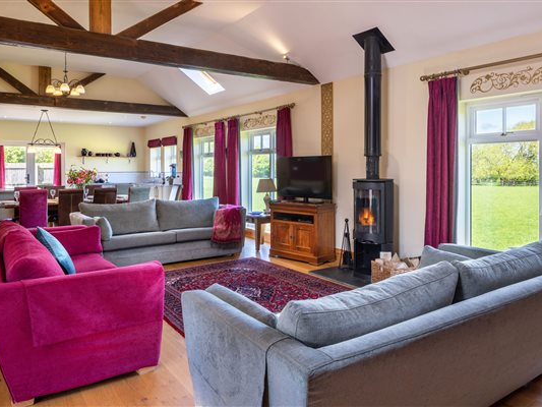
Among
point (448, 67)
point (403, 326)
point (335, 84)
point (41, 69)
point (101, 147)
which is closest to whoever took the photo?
point (403, 326)

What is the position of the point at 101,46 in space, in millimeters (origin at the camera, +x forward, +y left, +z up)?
(4486, 1849, 1710)

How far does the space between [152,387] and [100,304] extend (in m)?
0.59

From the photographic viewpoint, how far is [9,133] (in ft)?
35.1

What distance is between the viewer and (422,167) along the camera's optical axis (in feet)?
16.2

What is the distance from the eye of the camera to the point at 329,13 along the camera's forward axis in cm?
478

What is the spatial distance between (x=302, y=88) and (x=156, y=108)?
424cm

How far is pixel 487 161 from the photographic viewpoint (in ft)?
14.9

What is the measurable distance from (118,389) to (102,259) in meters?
1.61

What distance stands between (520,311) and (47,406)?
2490 millimetres

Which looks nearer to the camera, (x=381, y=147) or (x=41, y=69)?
(x=381, y=147)

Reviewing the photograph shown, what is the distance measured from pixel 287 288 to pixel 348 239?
4.78ft

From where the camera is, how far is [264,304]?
394cm

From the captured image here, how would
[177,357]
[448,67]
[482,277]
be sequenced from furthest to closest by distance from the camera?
[448,67] → [177,357] → [482,277]

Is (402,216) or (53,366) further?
(402,216)

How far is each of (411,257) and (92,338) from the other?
362 cm

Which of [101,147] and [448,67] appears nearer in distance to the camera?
[448,67]

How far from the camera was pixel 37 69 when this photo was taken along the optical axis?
331 inches

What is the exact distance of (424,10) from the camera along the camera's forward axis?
165 inches

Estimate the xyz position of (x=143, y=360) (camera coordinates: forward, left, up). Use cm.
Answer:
(262, 81, -100)

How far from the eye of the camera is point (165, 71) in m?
8.46

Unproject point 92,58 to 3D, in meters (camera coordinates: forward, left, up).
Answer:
(7.91, 3.44, 2.78)

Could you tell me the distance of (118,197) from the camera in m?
8.09
